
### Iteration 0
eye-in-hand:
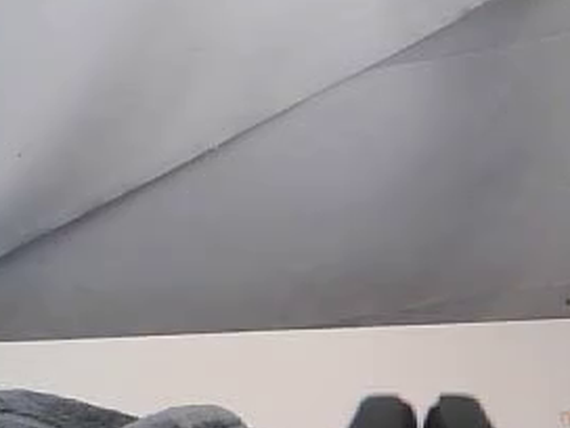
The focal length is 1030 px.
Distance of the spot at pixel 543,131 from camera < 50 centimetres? no

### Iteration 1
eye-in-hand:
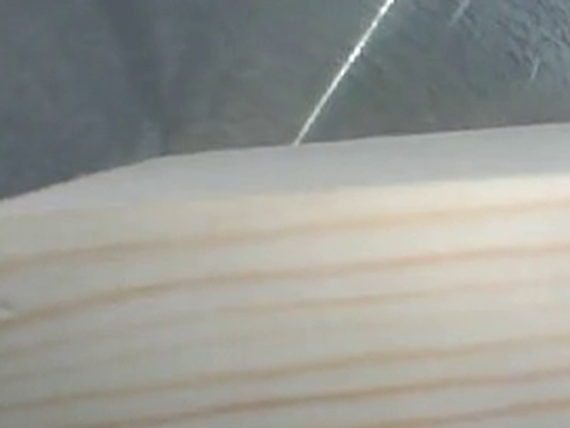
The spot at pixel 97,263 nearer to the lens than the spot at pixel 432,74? yes
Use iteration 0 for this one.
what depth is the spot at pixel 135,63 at 88.4 centimetres
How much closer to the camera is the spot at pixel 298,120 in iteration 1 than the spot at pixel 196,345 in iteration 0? 54.6 centimetres
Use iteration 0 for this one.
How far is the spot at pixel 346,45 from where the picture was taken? 83.3 centimetres
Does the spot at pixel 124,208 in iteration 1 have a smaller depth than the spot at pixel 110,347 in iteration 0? yes
